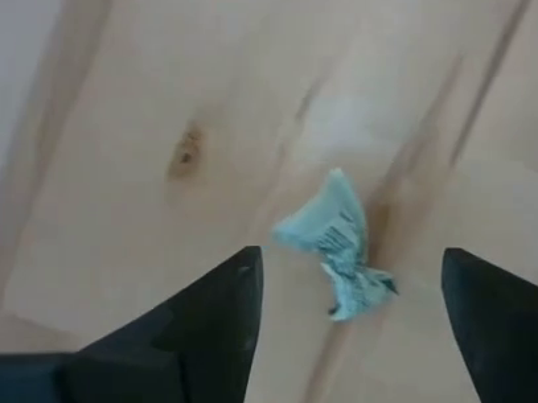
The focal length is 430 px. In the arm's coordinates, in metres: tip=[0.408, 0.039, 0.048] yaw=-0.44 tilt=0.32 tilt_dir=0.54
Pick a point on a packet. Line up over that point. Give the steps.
Packet: at (339, 243)
Where the gripper would land: (328, 240)
Offset right in the picture ≈ 0.003 m
Offset up in the picture ≈ -0.001 m
Picture right, in the arm's axes = (cos(yaw), sin(yaw)) = (cos(-0.44), sin(-0.44)) = (0.905, -0.426)
Picture up, in the arm's axes = (-sin(yaw), cos(yaw)) = (0.426, 0.905)
Move = offset right · picture right + offset up · picture up = 0.003 · (0.905, -0.426) + (-0.001) · (0.426, 0.905) = (0.002, -0.002) m
Goal = tip + move = (0.408, 0.039) + (0.002, -0.002) = (0.410, 0.037) m
Length of the move = √(0.002² + (-0.002)²) = 0.003 m
Lined up before moving (within 0.02 m)? 0.003 < 0.02, so yes
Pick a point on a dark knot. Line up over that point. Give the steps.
Dark knot: at (187, 152)
Where the gripper would land: (328, 240)
Offset right in the picture ≈ -0.045 m
Offset up in the picture ≈ 0.030 m
Picture right, in the arm's axes = (cos(yaw), sin(yaw)) = (cos(-0.44), sin(-0.44)) = (0.905, -0.426)
Picture up, in the arm's axes = (-sin(yaw), cos(yaw)) = (0.426, 0.905)
Move = offset right · picture right + offset up · picture up = -0.045 · (0.905, -0.426) + 0.030 · (0.426, 0.905) = (-0.028, 0.046) m
Goal = tip + move = (0.408, 0.039) + (-0.028, 0.046) = (0.380, 0.085) m
Length of the move = √((-0.028)² + 0.046²) = 0.054 m
Lined up before moving (within 0.02 m)? 0.054 ≥ 0.02, so no
